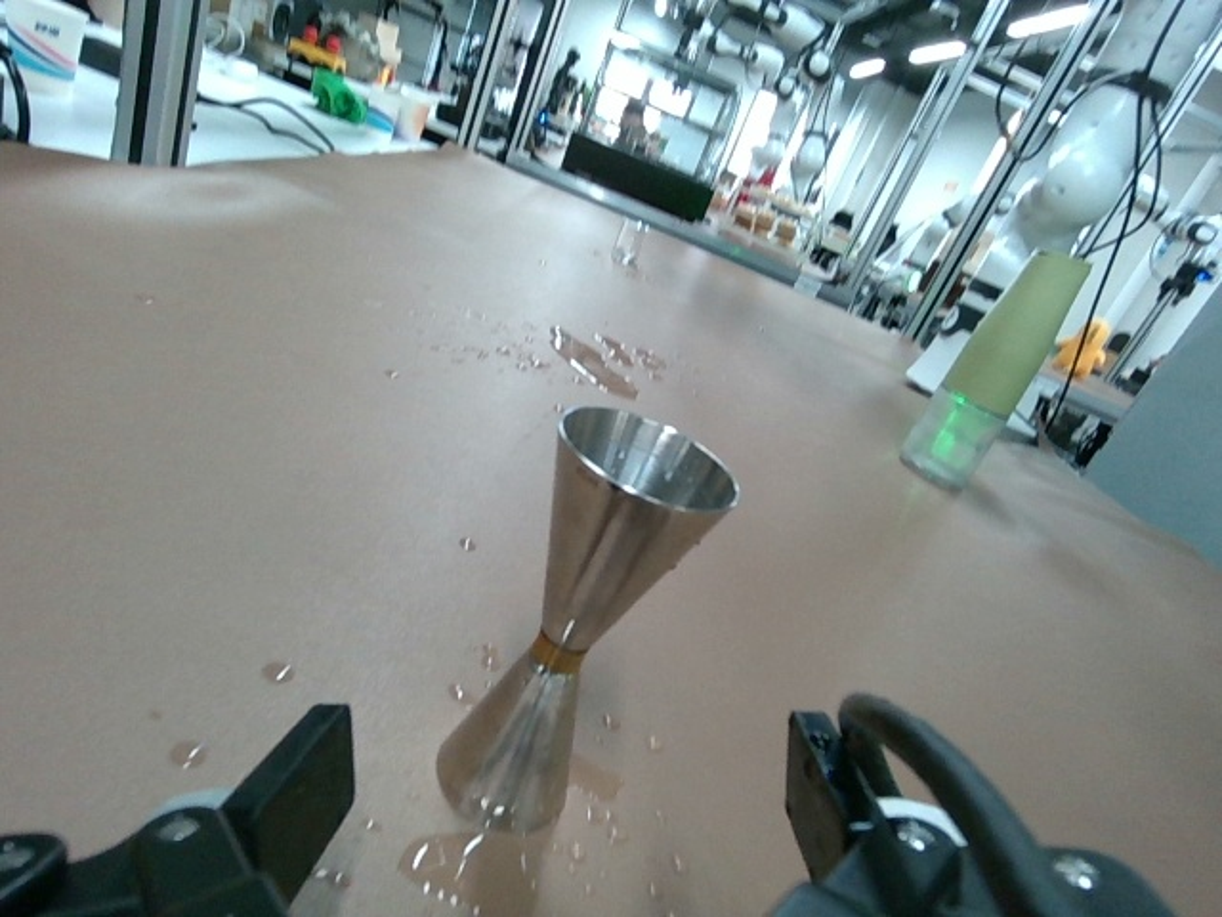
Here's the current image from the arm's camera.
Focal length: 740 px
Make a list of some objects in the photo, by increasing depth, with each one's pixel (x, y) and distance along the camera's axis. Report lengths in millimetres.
metal double jigger: [632, 493]; 165 mm
green plastic object: [1001, 358]; 689 mm
small clear glass: [629, 239]; 1443 mm
green plastic object: [333, 94]; 1458 mm
white paper cup: [417, 106]; 1544 mm

